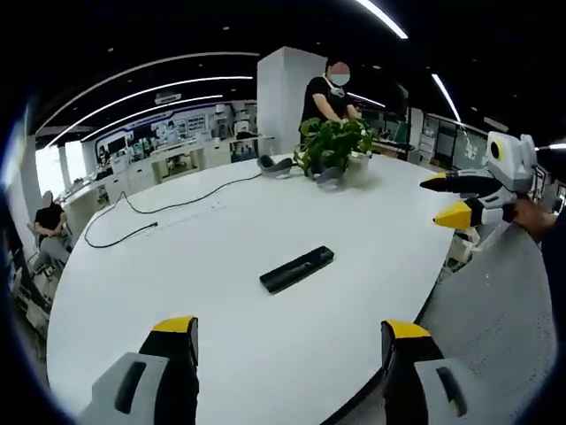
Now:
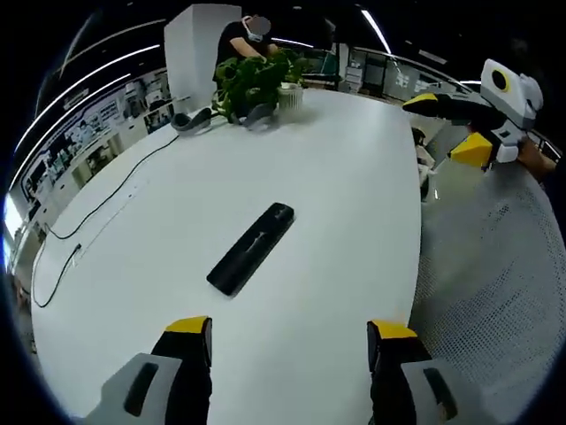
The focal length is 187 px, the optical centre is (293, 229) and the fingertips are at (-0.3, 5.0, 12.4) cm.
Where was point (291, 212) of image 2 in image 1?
[332, 255]
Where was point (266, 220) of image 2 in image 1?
[313, 255]
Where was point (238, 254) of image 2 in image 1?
[285, 270]
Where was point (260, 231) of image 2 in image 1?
[306, 261]
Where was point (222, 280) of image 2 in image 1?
[269, 282]
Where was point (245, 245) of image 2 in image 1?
[292, 266]
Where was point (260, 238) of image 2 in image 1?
[305, 265]
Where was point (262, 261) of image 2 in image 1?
[302, 279]
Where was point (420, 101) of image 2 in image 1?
[432, 179]
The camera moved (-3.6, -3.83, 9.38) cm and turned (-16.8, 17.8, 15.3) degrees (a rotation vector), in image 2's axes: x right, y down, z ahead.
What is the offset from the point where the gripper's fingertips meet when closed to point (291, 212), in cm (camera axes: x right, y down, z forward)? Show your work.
Same point in image 1: (332, 255)
Lens distortion: too large to triangulate
Depth ≈ 26.7 cm
Right of the camera = (x − centre x) × depth ÷ focal length = (291 − 293) × 26.7 ÷ 187 = -0.3 cm
Down from the camera = (y − centre y) × depth ÷ focal length = (212 − 229) × 26.7 ÷ 187 = -2.4 cm
From the fingertips = (right, down, depth) − fingertips = (-0.3, -2.4, 26.7) − (-0.3, 5.0, 12.4) = (0.0, -7.4, 14.3) cm
Is that point where the fingertips would close? no
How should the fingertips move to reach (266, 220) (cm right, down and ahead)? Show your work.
Same point in image 1: (313, 255)
Lens distortion: small
Without the rotation = (313, 255) rotated by (16.8, -17.8, -15.3) degrees = (253, 202)
Parallax in y = 202 − 220 = -18 px
Pixels from centre = 202 − 229 = -27 px
Depth = (focal length × move down − pixels from centre × move ahead) ÷ parallax = (187 × (-3.83) − (-27) × 9.38) ÷ (-18) = (-716.21 − (-253.26)) ÷ (-18) = -462.95 ÷ (-18) = 25.7 cm
Right of the camera = (x − centre x) × depth ÷ focal length = (266 − 293) × 25.7 ÷ 187 = -3.7 cm
Down from the camera = (y − centre y) × depth ÷ focal length = (220 − 229) × 25.7 ÷ 187 = -1.2 cm
From the fingertips = (right, down, depth) − fingertips = (-3.7, -1.2, 25.7) − (-0.3, 5.0, 12.4) = (-3.4, -6.2, 13.3) cm
Is that point where the fingertips would close? no
